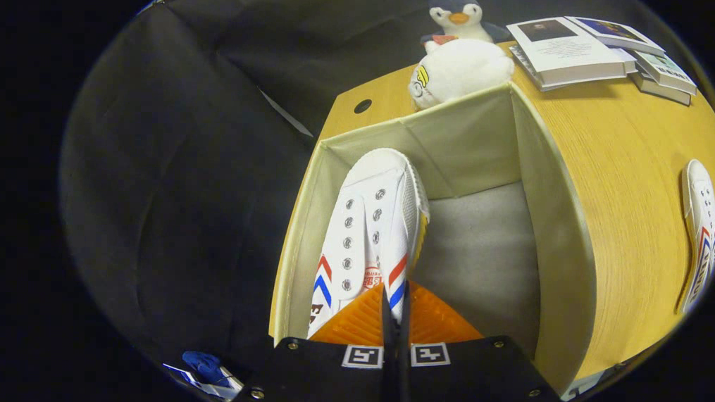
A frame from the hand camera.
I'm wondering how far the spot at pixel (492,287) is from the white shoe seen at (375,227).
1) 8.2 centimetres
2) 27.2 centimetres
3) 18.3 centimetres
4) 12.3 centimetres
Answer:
3
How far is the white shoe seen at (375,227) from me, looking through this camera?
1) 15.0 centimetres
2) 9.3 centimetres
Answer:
1
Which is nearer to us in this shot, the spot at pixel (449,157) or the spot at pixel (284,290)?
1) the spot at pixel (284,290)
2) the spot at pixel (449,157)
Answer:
1
